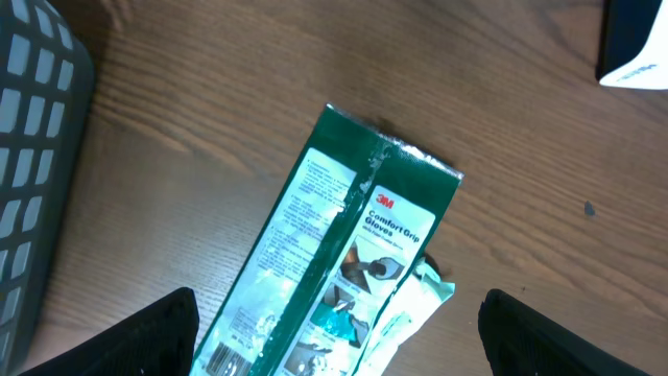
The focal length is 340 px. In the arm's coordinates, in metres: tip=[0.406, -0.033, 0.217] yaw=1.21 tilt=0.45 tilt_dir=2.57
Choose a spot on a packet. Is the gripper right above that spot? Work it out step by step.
Packet: pixel (365, 197)
Going straight down, the gripper lands at: (311, 221)
Error right in the image ~ 0.046 m
Error up in the image ~ 0.022 m
Image right, in the arm's axes = (cos(yaw), sin(yaw)) = (cos(1.21), sin(1.21)) = (0.353, 0.936)
Image up, in the arm's axes = (-sin(yaw), cos(yaw)) = (-0.936, 0.353)
Move = error right * image right + error up * image up = 0.046 * (0.353, 0.936) + 0.022 * (-0.936, 0.353) = (-0.004, 0.051) m
New position = tip + move = (0.406, -0.033) + (-0.004, 0.051) = (0.402, 0.018) m
Distance to move = sqrt((-0.004)**2 + 0.051**2) = 0.051 m
Lined up (within 0.02 m)? 0.051 >= 0.02, so no
